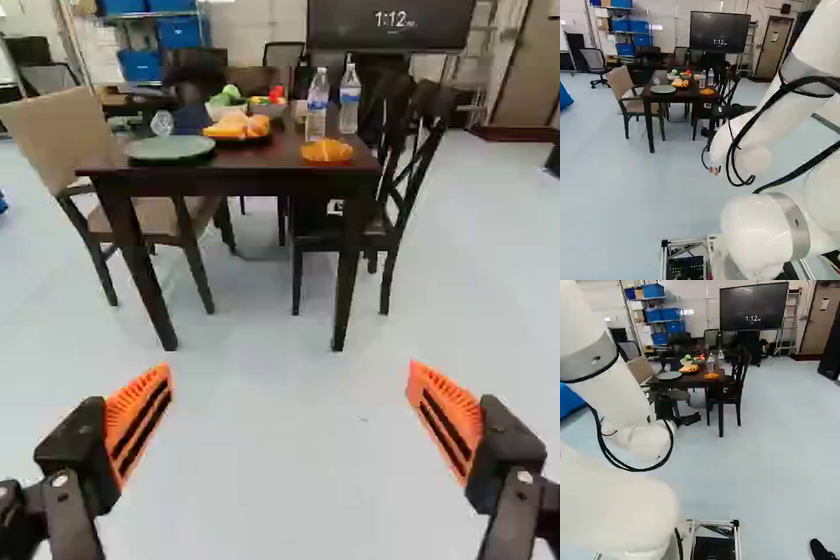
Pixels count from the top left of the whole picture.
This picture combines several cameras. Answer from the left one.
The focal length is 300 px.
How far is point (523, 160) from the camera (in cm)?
332.7
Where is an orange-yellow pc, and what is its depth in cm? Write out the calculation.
Location: (326, 147)
Edge pixels: (300, 150), (353, 150)
Span in the image = 353 - 300 = 53 px
Actual span ≈ 13.7 cm
Depth = focal length · actual span / span in the image = 300 · 13.7 / 53 = 77.5 cm
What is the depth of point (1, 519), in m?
0.092
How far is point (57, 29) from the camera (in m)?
3.255
